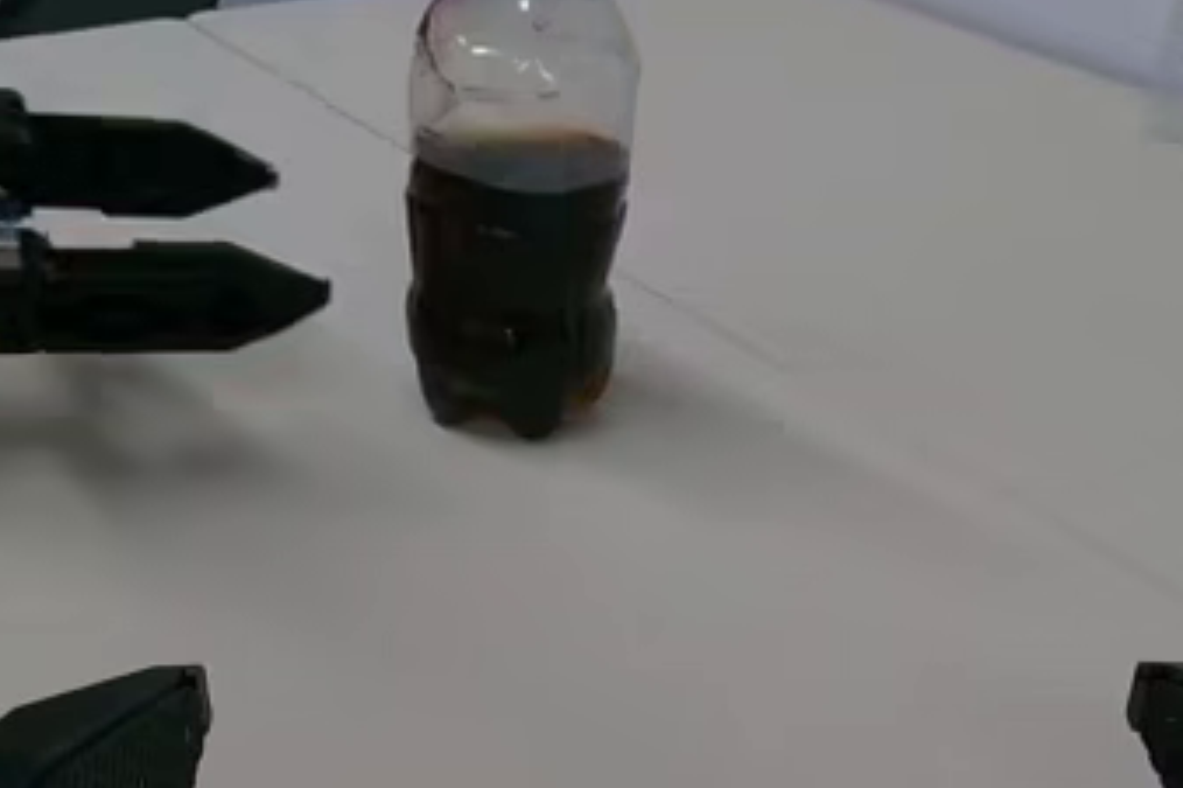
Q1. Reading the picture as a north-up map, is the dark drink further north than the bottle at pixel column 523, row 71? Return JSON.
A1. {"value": "no"}

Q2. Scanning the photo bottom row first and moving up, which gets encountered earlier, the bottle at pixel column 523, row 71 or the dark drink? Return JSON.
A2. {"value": "the dark drink"}

